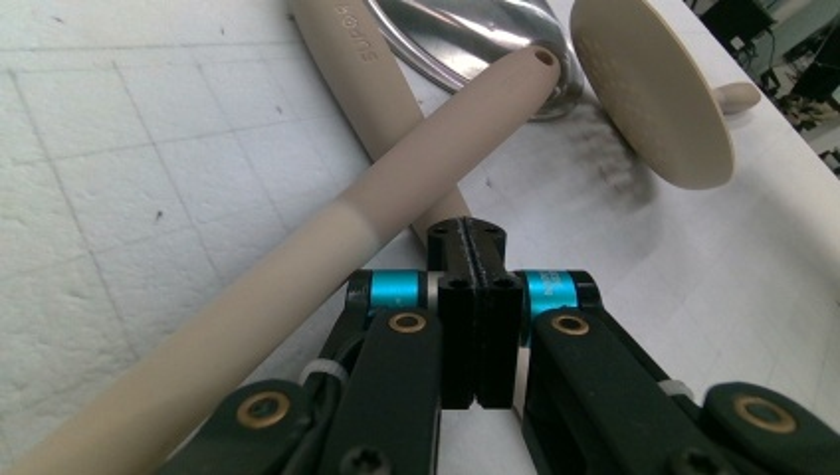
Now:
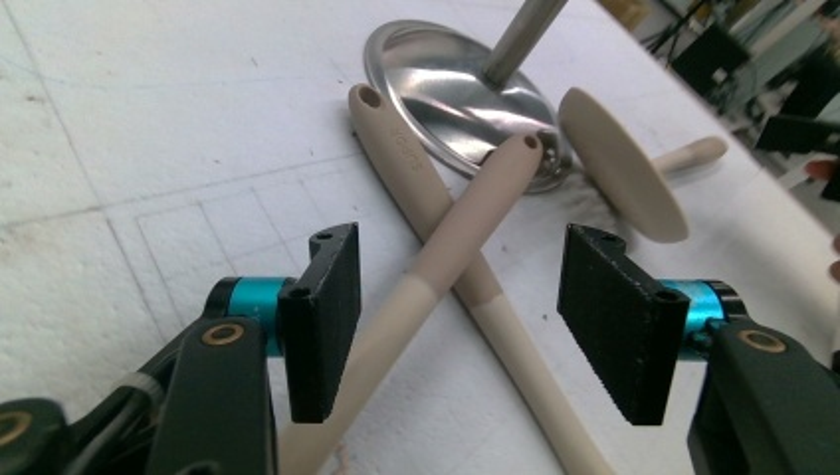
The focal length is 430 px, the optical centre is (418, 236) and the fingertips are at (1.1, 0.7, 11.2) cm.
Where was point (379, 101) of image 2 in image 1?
out of view
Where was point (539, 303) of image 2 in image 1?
[531, 256]
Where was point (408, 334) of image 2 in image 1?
[329, 280]
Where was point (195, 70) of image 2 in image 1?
out of view
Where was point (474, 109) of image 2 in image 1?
[463, 12]
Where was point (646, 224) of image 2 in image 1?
[676, 167]
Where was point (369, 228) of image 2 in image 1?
[296, 138]
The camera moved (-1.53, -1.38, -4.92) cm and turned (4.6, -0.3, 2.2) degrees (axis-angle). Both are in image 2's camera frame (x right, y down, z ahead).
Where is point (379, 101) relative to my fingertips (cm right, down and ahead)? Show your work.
Match in image 1: out of view, so can't triangulate
Depth by eye ≈ 19.8 cm
Right of the camera = (x - centre x) · depth / focal length = (379 - 418) · 19.8 / 430 = -1.8 cm
Down from the camera = (y - centre y) · depth / focal length = (101 - 236) · 19.8 / 430 = -6.2 cm
Offset = (right, down, depth) - fingertips = (-1.8, -6.2, 19.8) - (1.1, 0.7, 11.2) = (-2.9, -6.9, 8.6) cm
Between the fingers? no
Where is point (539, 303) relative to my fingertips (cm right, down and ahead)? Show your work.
Match in image 1: (531, 256)
Lens distortion: small
Without the rotation = (531, 256) rotated by (-4.6, 0.3, -2.2) degrees = (536, 286)
Parallax in y = 286 - 303 = -17 px
Pixels from centre = 286 - 236 = 50 px
Depth = (focal length · move down - pixels from centre · move ahead) / parallax = (430 · (-1.38) - 50 · (-4.92)) / (-17) = (-593.4 - (-246)) / (-17) = -347.4 / (-17) = 20.4 cm
Right of the camera = (x - centre x) · depth / focal length = (539 - 418) · 20.4 / 430 = 5.7 cm
Down from the camera = (y - centre y) · depth / focal length = (303 - 236) · 20.4 / 430 = 3.2 cm
Offset = (right, down, depth) - fingertips = (5.7, 3.2, 20.4) - (1.1, 0.7, 11.2) = (4.6, 2.5, 9.2) cm
Between the fingers? no
